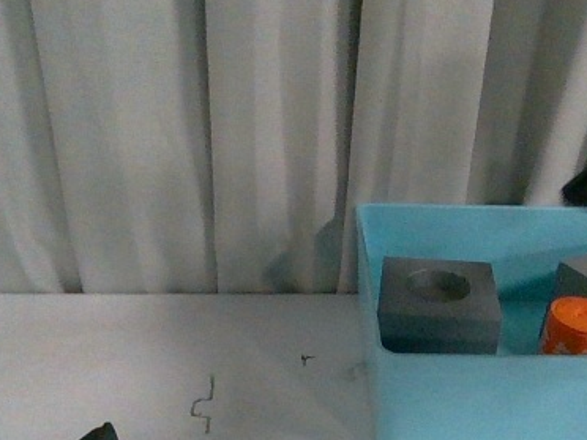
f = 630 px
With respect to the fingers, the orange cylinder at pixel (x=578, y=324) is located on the right.
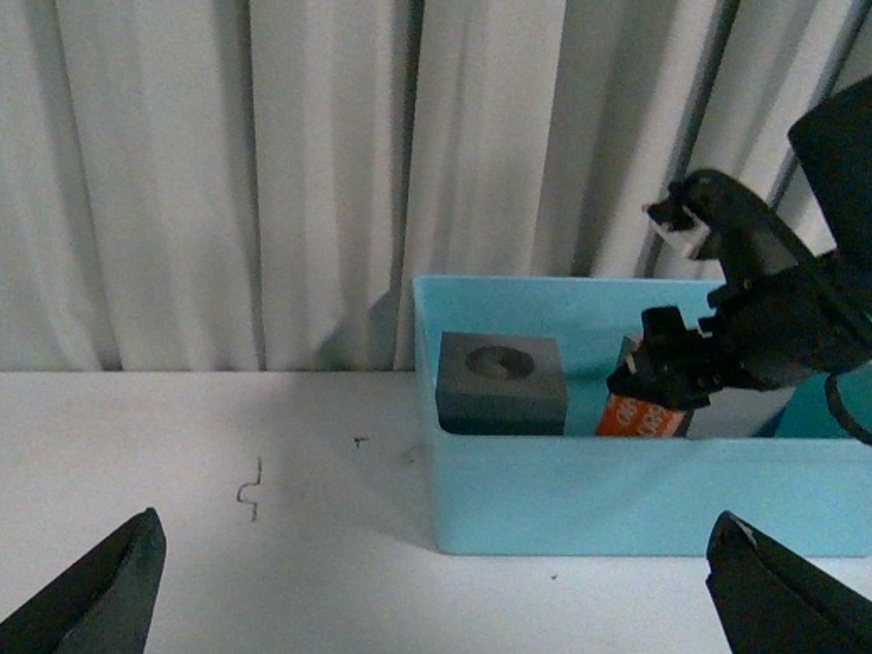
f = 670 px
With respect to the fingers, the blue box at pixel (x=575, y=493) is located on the right.
